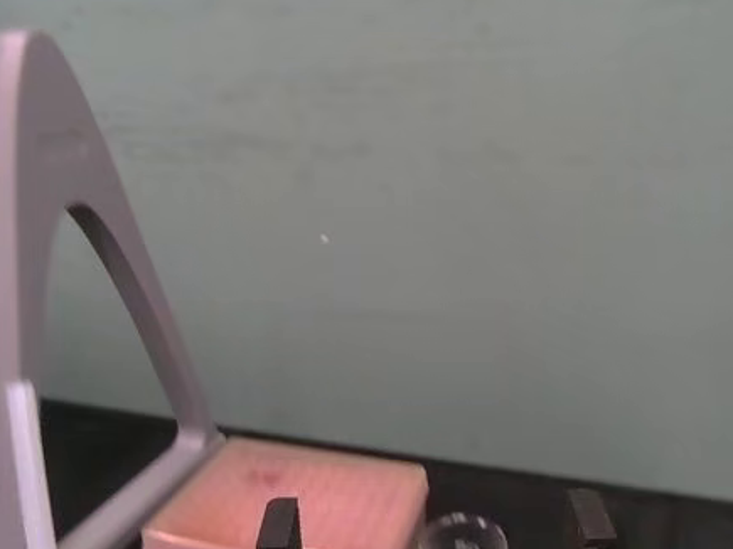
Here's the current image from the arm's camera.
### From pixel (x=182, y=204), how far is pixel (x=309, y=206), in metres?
0.155 m or so.

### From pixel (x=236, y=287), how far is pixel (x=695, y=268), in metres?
0.486 m or so.

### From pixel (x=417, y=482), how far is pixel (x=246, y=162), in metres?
0.472 m or so.

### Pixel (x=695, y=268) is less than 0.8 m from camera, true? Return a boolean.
True

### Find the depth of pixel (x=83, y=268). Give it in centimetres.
Looks like 82.8 cm.

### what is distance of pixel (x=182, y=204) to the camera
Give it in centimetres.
Around 76.0 cm.

